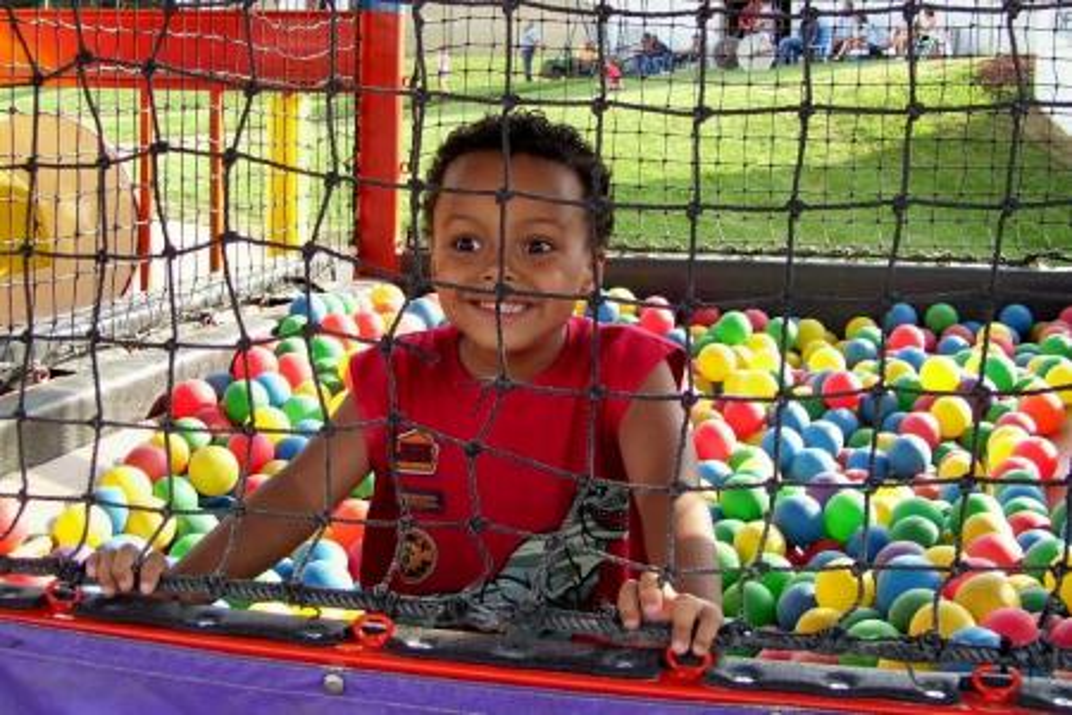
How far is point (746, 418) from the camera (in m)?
3.02
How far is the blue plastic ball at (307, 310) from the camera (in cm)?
349.6
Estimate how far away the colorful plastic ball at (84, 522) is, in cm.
237.1
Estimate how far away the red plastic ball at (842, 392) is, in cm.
312.1
